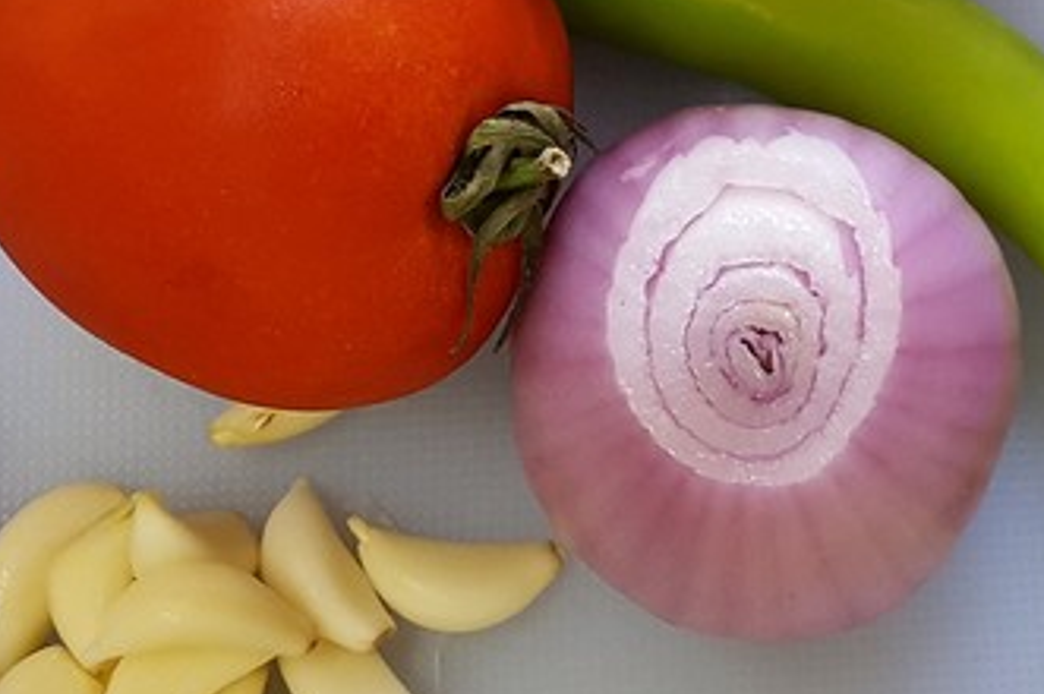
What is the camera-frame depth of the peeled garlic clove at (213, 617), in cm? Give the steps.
Edge pixels: (98, 635), (313, 633)
True span parallel to the image plane ≈ 2.3 cm
Span in pixels = √((313 − 98)² + (635 − 633)²) = 215 px
Focal length ≈ 2130 px
Distance = focal length × true span ÷ span in pixels = 2130 × 2.3 ÷ 215 = 22.8 cm
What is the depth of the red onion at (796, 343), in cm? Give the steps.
Edge pixels: (769, 106), (769, 642)
True span parallel to the image plane ≈ 5.5 cm
Span in pixels = 642 − 106 = 536 px
Distance = focal length × true span ÷ span in pixels = 2130 × 5.5 ÷ 536 = 21.9 cm
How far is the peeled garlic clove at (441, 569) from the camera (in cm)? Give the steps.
Edge pixels: (350, 536), (563, 564)
True span parallel to the image plane ≈ 2.3 cm
Span in pixels = √((563 − 350)² + (564 − 536)²) = 215 px
Distance = focal length × true span ÷ span in pixels = 2130 × 2.3 ÷ 215 = 22.8 cm
